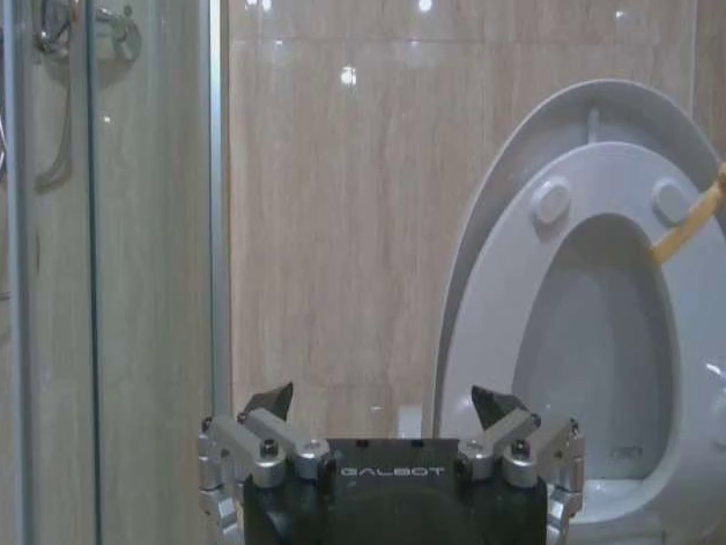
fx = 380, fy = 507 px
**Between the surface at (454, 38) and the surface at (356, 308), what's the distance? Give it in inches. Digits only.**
20.2

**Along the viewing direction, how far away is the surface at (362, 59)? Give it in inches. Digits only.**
33.6

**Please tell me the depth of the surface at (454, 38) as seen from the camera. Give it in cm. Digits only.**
85.0

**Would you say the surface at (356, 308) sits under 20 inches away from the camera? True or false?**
false

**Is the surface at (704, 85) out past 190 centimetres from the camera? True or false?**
false

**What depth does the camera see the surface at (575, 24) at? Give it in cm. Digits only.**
84.8

